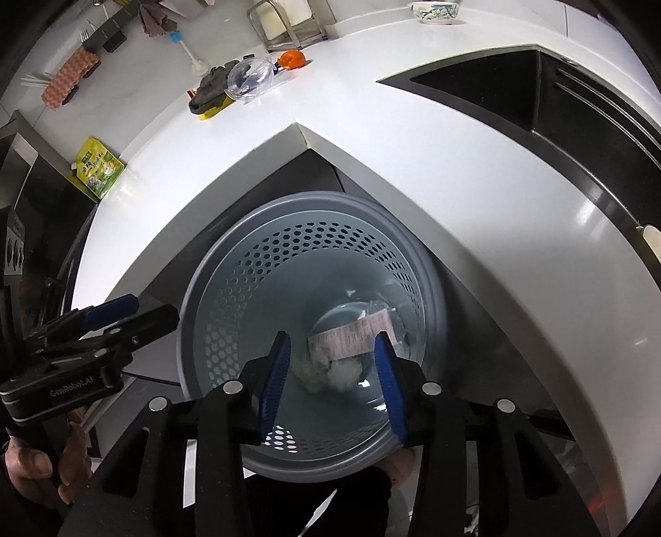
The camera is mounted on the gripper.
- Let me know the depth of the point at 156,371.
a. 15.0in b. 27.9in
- a. 15.0in
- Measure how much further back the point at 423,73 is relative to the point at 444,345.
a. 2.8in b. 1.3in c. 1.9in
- b. 1.3in
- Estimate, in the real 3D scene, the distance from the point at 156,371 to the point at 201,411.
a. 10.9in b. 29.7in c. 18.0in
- c. 18.0in
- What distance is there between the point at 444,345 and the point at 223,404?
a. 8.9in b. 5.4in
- b. 5.4in
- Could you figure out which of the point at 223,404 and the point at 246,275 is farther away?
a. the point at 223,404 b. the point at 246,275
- b. the point at 246,275
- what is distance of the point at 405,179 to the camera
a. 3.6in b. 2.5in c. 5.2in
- c. 5.2in
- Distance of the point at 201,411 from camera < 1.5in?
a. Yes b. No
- b. No
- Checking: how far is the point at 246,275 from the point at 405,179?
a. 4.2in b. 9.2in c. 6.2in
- b. 9.2in
